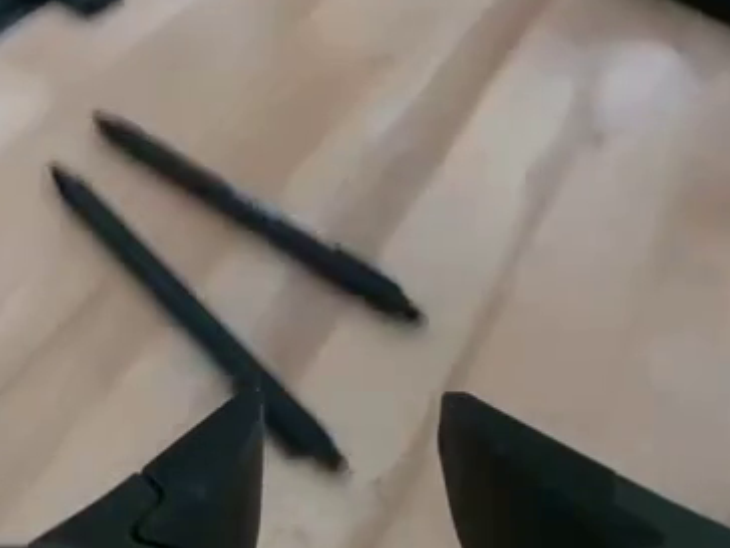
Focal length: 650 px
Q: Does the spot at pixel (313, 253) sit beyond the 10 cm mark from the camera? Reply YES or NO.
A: YES
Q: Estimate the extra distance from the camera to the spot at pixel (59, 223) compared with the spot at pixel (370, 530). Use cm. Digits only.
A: 3.0
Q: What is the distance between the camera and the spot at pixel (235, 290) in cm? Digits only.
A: 22.0
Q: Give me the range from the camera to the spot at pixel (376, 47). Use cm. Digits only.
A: 31.6
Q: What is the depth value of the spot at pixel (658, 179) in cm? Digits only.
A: 31.1
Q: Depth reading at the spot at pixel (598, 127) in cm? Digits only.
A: 32.2
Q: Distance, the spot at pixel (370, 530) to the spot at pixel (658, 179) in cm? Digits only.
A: 21.4
